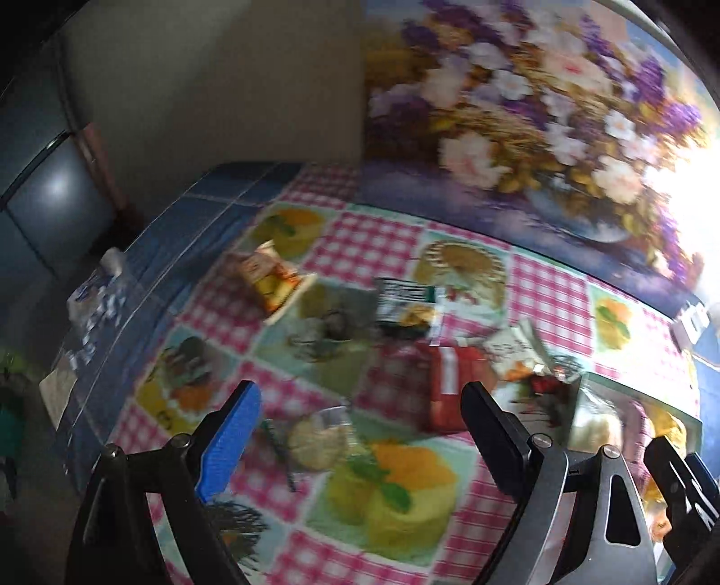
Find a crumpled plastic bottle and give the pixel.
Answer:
(97, 293)

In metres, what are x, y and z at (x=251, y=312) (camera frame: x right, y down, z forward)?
(-0.125, 0.004, 0.304)

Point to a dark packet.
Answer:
(405, 306)

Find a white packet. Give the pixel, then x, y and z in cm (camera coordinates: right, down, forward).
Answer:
[518,351], at (15.1, 4.1, 23.0)

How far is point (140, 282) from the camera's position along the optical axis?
357mm

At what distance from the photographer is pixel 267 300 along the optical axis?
280 millimetres

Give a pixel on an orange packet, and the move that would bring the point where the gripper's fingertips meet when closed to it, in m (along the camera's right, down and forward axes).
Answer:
(270, 279), offset (-0.095, -0.066, 0.156)

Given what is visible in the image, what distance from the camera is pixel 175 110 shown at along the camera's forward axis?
18.93 inches

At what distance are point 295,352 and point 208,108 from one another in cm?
63.1

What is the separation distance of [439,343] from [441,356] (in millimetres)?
46

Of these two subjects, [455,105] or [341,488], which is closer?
[341,488]

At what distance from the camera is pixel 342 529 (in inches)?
6.87

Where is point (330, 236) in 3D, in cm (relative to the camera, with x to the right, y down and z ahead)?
(-3.8, -9.7, 36.1)

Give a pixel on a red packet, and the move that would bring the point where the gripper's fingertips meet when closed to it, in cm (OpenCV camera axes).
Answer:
(450,387), offset (7.4, 2.9, 7.7)

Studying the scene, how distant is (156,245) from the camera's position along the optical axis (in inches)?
16.07

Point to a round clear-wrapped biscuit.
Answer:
(320, 439)

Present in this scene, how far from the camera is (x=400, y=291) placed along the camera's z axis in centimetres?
27.0

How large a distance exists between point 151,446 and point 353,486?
0.747 feet

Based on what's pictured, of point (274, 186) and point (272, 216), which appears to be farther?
point (274, 186)

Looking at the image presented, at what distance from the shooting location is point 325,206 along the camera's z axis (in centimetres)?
40.5

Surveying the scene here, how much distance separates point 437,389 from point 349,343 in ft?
0.333

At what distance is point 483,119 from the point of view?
24.7 cm

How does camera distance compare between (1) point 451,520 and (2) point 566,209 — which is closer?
(1) point 451,520
